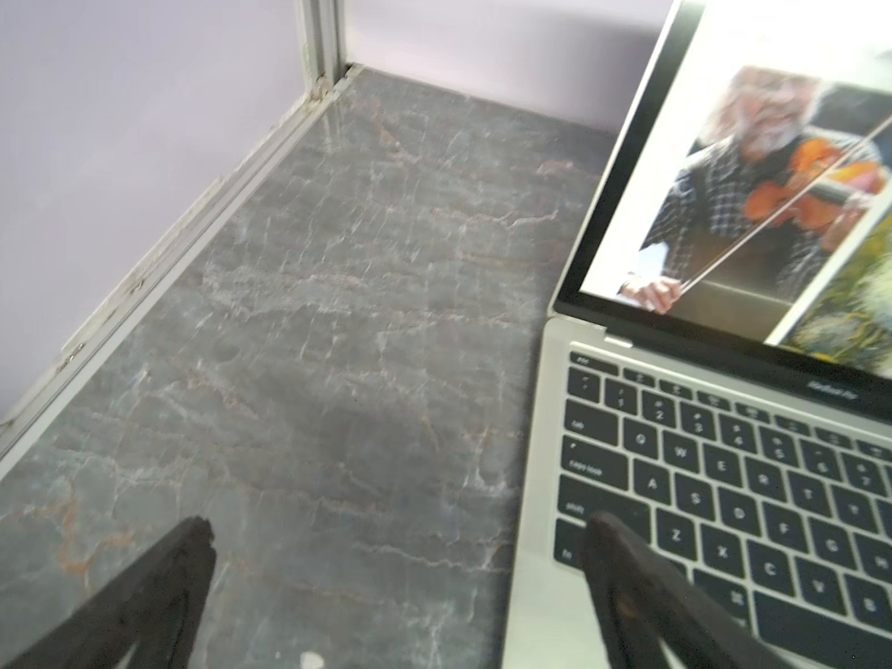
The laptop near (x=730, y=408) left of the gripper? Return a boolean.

False

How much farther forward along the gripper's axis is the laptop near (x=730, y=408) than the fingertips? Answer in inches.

3.9 in.

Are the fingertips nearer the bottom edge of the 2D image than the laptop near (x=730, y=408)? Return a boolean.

True.

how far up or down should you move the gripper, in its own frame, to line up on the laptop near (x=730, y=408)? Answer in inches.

Down: 1.6 in.

